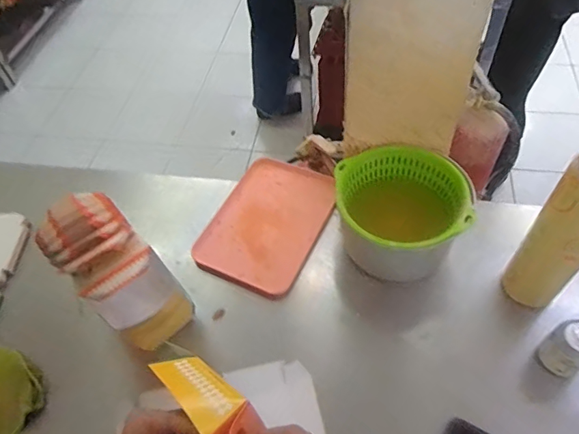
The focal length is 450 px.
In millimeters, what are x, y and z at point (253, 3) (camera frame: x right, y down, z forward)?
(-170, -1013, 2142)

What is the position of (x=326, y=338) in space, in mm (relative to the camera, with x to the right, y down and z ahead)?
(69, 229, 852)

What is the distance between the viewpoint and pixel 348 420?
31.40 inches

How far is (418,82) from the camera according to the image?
759 mm

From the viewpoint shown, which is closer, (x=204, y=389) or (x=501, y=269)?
(x=204, y=389)

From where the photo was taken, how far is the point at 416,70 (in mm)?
739

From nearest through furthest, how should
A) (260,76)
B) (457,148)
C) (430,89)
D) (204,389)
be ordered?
(204,389), (430,89), (457,148), (260,76)

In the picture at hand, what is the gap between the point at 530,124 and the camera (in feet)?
7.963

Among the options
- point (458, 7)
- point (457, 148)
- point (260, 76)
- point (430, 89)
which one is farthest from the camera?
point (260, 76)

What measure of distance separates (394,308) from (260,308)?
252 millimetres

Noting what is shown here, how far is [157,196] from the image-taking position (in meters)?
1.062

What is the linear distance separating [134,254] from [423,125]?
55.2 cm

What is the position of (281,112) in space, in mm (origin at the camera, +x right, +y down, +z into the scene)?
(-41, -553, 2391)

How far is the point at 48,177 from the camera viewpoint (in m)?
1.066

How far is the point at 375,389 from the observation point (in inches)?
31.63

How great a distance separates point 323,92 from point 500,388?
1.553m

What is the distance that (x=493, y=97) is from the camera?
0.912 meters

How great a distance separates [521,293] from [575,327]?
0.102 meters

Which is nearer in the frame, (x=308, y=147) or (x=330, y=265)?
(x=330, y=265)

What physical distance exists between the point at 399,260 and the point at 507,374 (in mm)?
258

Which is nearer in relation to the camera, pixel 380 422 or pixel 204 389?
pixel 204 389

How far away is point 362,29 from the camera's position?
69.9 cm

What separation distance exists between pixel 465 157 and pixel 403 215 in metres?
0.241
